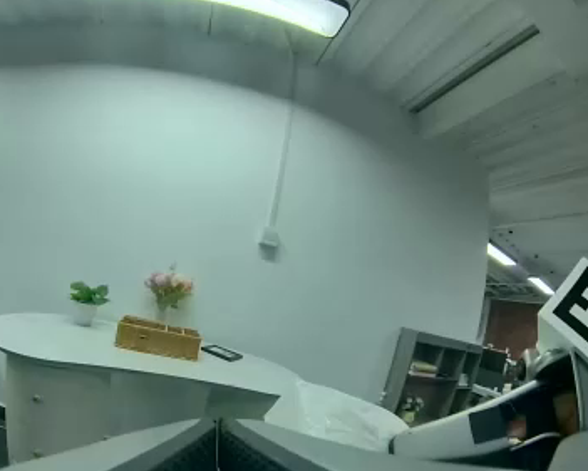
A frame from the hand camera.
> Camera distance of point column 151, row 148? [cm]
120.8 cm.
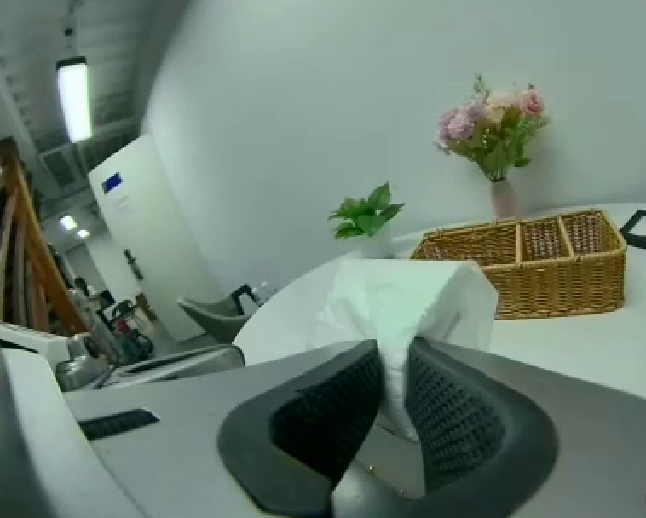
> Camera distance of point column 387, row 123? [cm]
63.8 cm.
